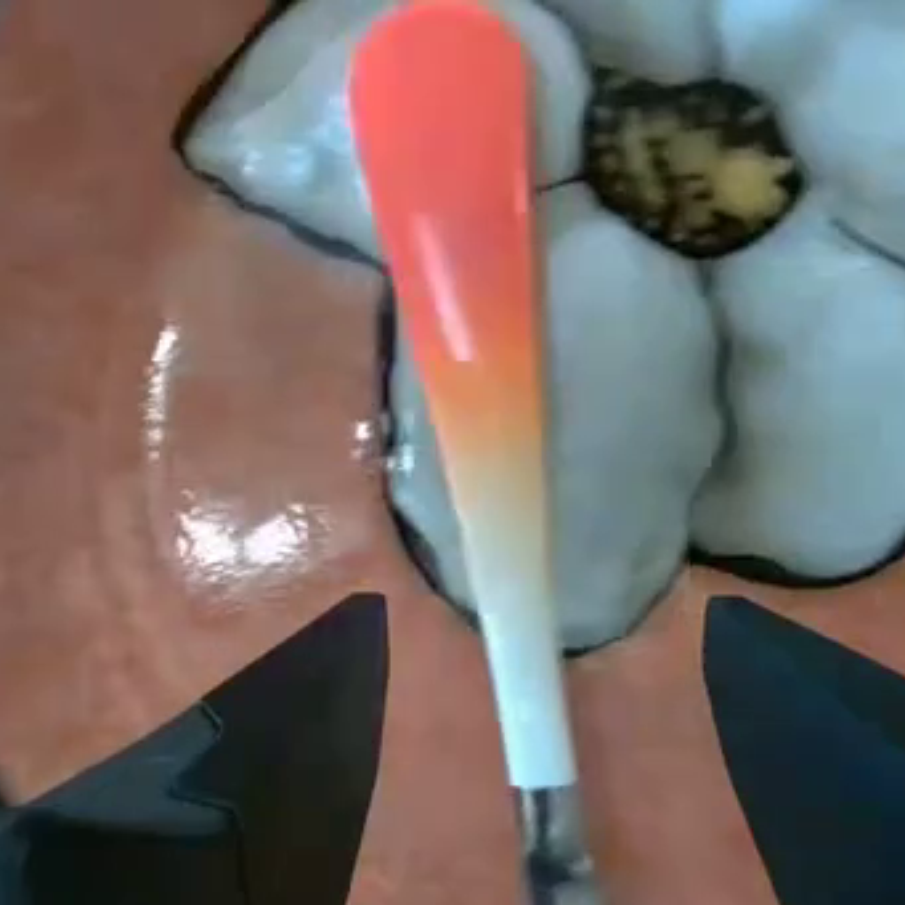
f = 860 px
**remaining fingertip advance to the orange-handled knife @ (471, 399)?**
0.014 m

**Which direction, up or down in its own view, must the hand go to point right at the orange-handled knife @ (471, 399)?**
up

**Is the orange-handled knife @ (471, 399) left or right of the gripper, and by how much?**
left 0.009 m

